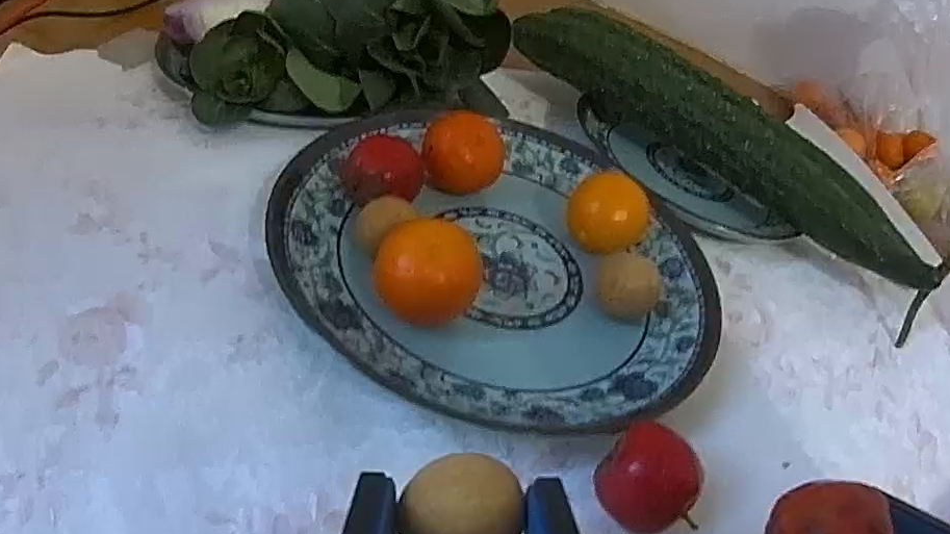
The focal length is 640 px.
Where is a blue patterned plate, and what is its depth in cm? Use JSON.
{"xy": [690, 191], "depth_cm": 32.3}
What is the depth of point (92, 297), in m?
0.20
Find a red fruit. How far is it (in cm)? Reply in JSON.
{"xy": [649, 477], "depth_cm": 16.7}
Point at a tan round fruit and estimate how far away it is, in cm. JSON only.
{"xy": [459, 505], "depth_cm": 11.1}
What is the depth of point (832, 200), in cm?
27.6
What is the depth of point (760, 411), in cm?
22.9
